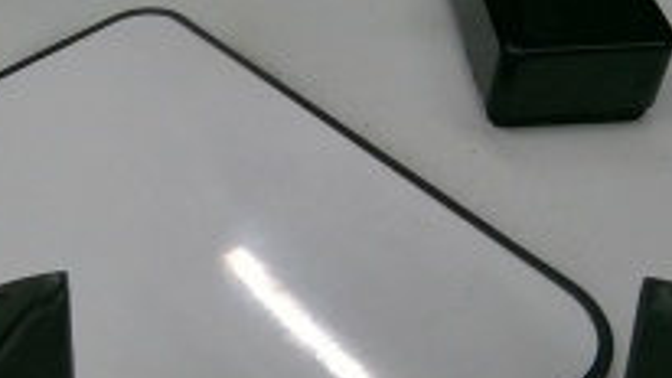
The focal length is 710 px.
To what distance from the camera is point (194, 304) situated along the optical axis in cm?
17.5

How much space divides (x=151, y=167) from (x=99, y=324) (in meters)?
0.055

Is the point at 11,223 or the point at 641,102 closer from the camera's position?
the point at 11,223

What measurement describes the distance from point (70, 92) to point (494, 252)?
0.148 meters

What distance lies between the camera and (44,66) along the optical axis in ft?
0.808

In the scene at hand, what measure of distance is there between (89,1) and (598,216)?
0.672 feet

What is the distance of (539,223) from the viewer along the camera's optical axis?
0.198 m

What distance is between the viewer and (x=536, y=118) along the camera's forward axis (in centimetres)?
22.2

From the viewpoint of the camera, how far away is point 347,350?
0.166 m

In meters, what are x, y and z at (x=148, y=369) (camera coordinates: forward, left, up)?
(0.163, 0.045, -0.043)

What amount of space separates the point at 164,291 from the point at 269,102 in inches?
3.05

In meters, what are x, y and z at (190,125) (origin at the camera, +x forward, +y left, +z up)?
(0.222, 0.046, 0.020)

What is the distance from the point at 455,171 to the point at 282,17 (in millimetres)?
98

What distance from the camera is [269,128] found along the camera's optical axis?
22.0 cm

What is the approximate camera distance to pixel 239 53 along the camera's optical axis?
247mm

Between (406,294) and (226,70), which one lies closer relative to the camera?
(406,294)

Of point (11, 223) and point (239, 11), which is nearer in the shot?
point (11, 223)

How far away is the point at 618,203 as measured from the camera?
0.203m

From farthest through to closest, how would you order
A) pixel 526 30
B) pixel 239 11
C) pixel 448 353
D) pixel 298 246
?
pixel 239 11, pixel 526 30, pixel 298 246, pixel 448 353

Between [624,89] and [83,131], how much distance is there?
0.164 meters

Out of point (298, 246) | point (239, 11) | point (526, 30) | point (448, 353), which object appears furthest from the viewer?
point (239, 11)

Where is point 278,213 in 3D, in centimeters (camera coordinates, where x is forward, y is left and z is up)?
(19.6, 1.6, -0.7)

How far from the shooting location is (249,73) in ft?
0.787
